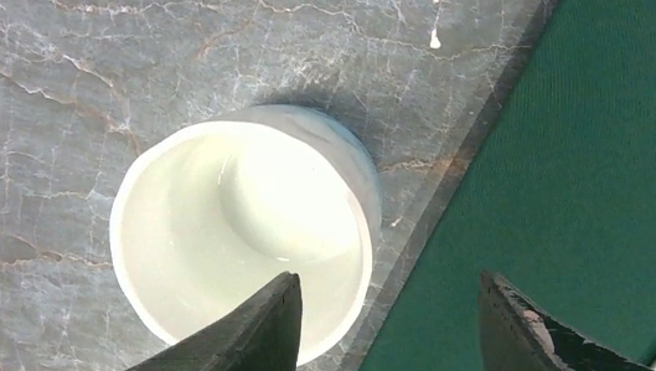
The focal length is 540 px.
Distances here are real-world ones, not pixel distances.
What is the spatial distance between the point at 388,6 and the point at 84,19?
0.450 feet

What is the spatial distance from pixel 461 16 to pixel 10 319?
0.919 feet

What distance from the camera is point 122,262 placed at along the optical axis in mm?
187

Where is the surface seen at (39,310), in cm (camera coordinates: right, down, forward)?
(-15.2, 6.7, 30.1)

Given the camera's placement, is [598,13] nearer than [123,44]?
Yes

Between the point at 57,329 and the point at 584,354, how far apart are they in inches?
11.49

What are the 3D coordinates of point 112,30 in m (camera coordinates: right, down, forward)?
(-0.096, -0.069, 0.260)

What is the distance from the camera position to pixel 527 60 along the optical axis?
226 mm

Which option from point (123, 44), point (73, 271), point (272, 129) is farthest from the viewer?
point (73, 271)

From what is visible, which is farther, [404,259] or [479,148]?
[404,259]

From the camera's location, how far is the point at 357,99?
9.80 inches

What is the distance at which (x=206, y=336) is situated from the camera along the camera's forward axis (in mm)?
102

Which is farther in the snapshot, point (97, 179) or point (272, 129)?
point (97, 179)

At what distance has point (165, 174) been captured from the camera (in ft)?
0.637

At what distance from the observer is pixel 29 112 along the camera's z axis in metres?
0.275

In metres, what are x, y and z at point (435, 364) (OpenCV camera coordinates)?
(0.055, 0.091, 0.264)

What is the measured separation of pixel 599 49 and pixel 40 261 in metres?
0.291

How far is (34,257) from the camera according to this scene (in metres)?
0.294

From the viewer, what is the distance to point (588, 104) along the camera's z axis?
0.227 meters

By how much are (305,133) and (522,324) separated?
0.106m

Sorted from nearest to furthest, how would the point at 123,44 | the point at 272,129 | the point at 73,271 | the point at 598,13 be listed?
1. the point at 272,129
2. the point at 598,13
3. the point at 123,44
4. the point at 73,271

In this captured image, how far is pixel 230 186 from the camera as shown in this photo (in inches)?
10.31

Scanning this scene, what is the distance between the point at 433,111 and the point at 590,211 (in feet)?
0.287
